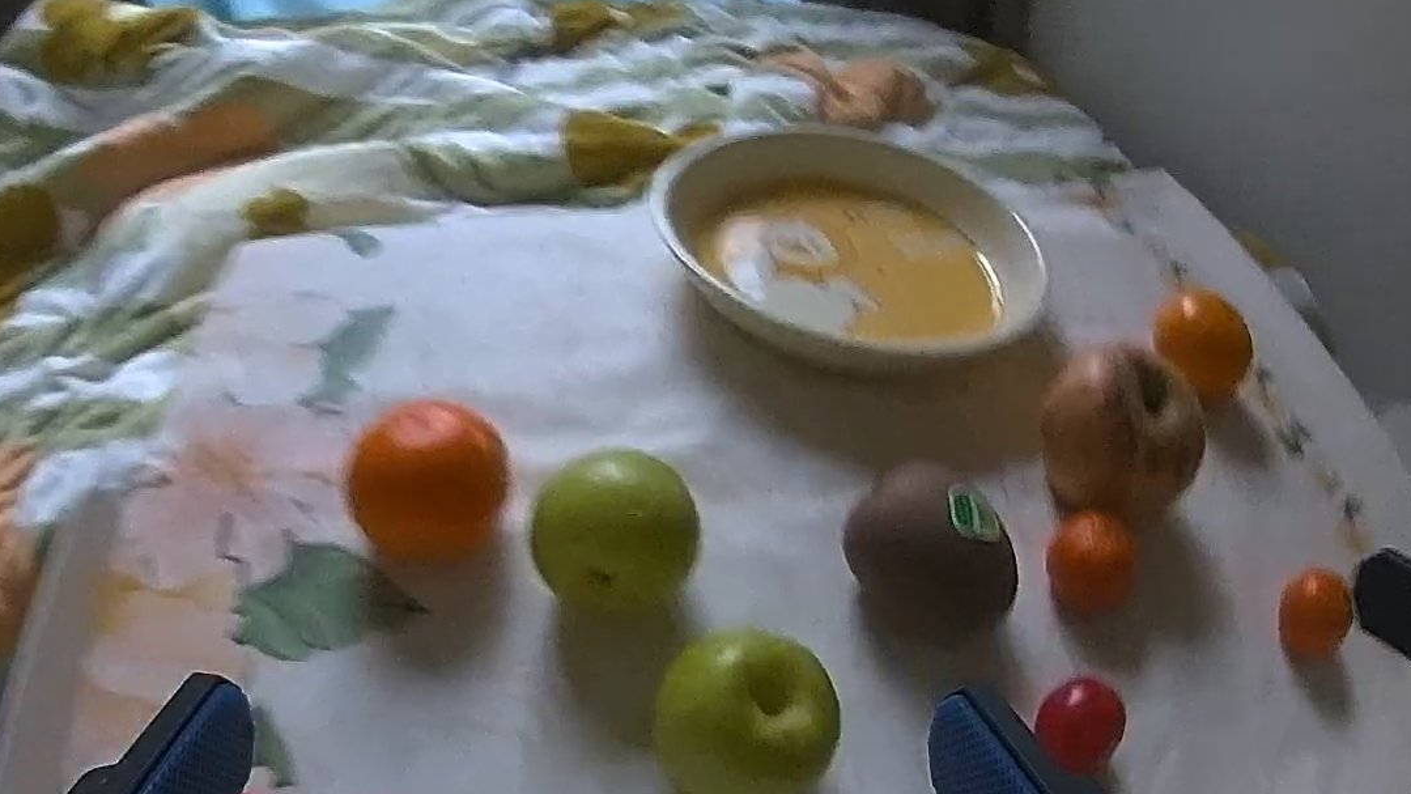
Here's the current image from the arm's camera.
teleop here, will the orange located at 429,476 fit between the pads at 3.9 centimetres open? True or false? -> False
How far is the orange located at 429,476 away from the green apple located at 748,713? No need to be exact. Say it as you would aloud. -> Twelve centimetres
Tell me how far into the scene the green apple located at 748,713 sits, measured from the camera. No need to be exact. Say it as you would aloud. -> Nineteen centimetres
